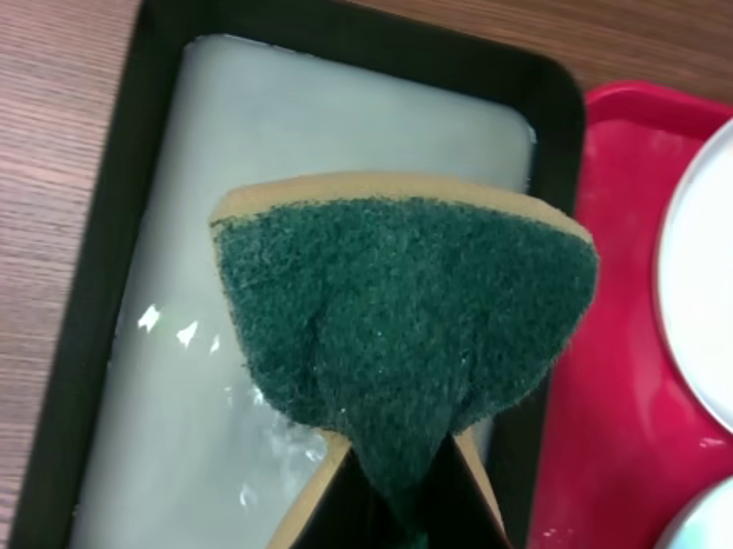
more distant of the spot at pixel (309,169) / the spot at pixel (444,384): The spot at pixel (309,169).
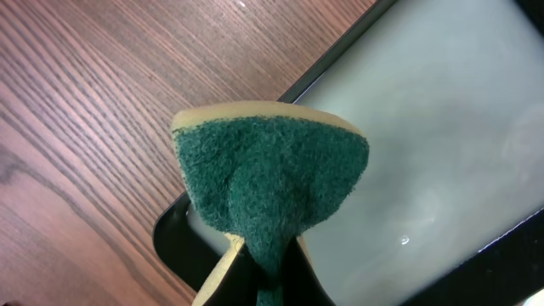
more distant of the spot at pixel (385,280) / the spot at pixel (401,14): The spot at pixel (385,280).
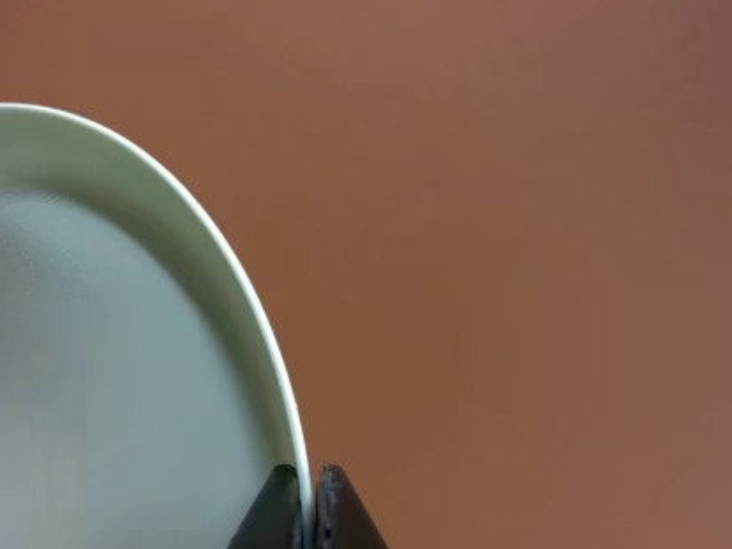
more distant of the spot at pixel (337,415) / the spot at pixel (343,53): The spot at pixel (337,415).
